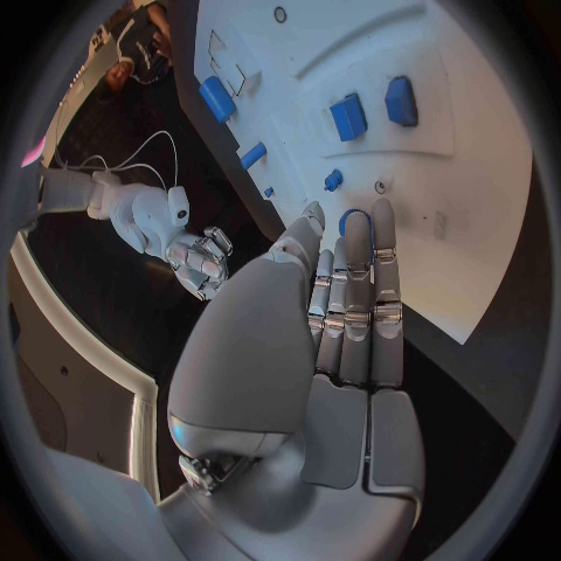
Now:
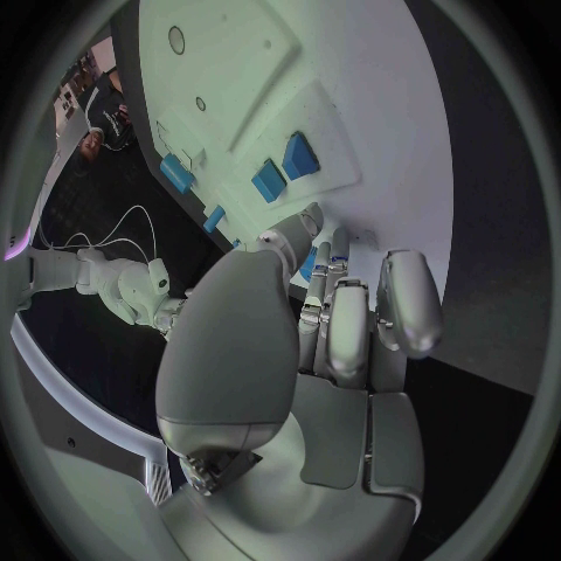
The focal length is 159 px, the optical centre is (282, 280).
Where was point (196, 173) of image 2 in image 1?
[240, 103]
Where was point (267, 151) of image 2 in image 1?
[354, 85]
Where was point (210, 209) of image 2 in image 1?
[249, 147]
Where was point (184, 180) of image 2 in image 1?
[224, 108]
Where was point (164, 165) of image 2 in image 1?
[204, 88]
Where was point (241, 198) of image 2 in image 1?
[293, 137]
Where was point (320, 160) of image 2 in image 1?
[420, 117]
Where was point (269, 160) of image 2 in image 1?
[354, 95]
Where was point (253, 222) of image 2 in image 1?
[298, 170]
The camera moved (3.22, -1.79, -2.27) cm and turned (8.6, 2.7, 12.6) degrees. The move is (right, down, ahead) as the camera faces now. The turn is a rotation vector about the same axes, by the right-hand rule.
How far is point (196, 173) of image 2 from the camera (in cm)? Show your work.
Match in image 1: (240, 103)
Lens distortion: too large to triangulate
Estimated depth ~ 21.7 cm
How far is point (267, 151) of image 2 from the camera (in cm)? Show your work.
Match in image 1: (354, 85)
Lens distortion: too large to triangulate
Estimated depth ~ 10.1 cm
